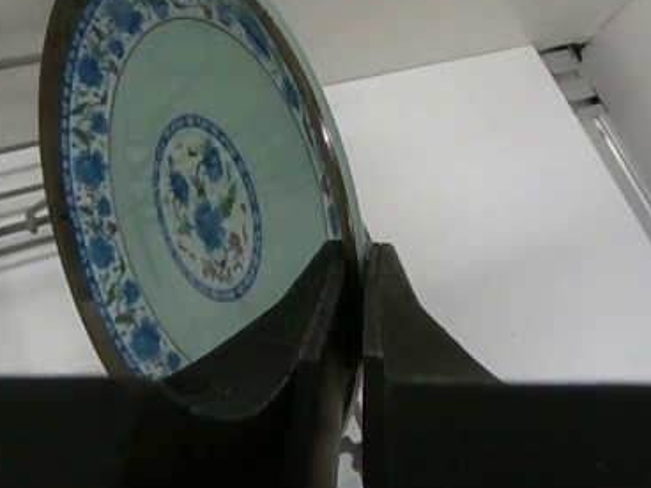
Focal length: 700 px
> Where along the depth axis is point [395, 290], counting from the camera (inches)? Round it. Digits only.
4
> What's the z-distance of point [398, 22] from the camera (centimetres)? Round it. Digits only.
44
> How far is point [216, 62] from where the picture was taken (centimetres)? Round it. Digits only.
17
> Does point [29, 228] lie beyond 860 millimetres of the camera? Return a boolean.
False
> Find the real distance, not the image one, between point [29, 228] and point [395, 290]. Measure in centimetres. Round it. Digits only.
30
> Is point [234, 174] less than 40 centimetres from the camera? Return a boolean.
True
